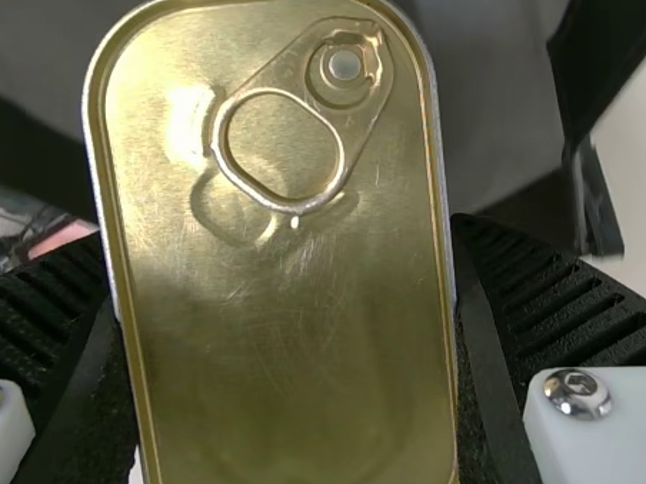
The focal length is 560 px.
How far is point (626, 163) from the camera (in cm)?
26.1
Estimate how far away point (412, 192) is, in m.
0.089
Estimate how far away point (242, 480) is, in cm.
9.0
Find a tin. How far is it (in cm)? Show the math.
Pixel: (287, 337)
Edges: (112, 284), (448, 248)
Apparent size = sqrt((448 - 112)^2 + (284 - 248)^2) = 338 px
Actual size: about 5.3 cm
Distance = focal length * actual size / apparent size = 560 * 5.3 / 338 = 8.8 cm
